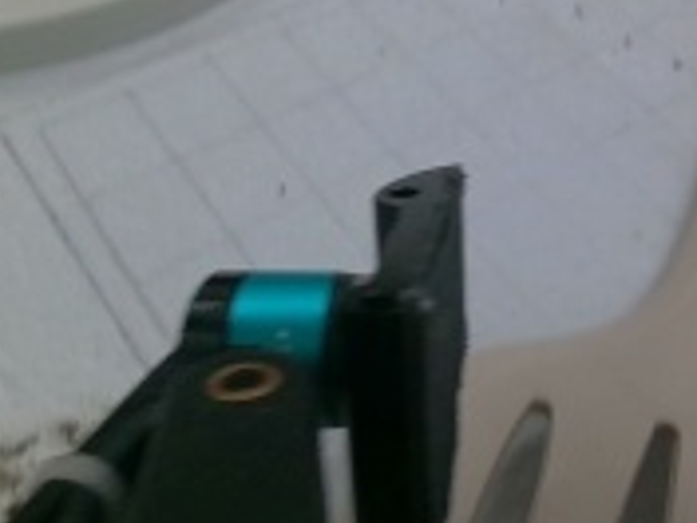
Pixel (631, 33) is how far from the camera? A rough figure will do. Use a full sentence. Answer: From the lens, pixel (631, 33) is about 214mm away.
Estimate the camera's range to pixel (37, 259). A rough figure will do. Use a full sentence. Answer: In camera coordinates, pixel (37, 259) has a depth of 181mm.
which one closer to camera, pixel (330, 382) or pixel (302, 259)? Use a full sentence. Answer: In this photo, of pixel (330, 382) and pixel (302, 259), the one closer to the camera is pixel (330, 382).
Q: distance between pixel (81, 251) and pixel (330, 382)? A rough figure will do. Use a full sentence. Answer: The segment joining pixel (81, 251) and pixel (330, 382) has a length of 116mm.
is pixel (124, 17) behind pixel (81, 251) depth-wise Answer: yes
